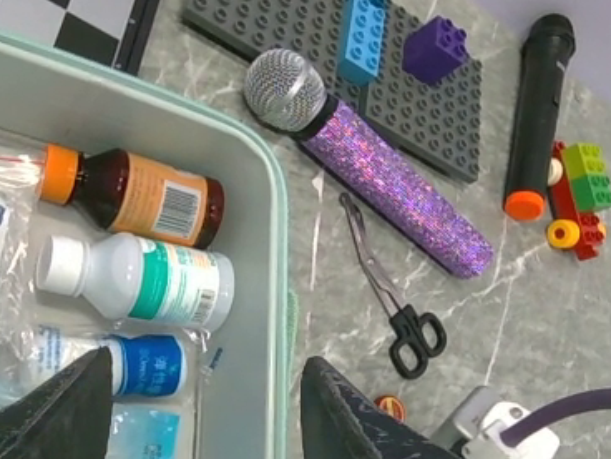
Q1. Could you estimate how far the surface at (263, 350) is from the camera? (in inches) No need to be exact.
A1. around 13 inches

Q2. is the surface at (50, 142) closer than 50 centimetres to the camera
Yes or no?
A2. yes

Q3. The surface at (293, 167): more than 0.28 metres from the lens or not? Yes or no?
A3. yes

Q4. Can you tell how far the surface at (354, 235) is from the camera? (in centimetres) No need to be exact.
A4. around 50 centimetres

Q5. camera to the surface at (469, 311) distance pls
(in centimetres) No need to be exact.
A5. around 55 centimetres

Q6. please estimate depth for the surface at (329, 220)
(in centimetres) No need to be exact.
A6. around 49 centimetres

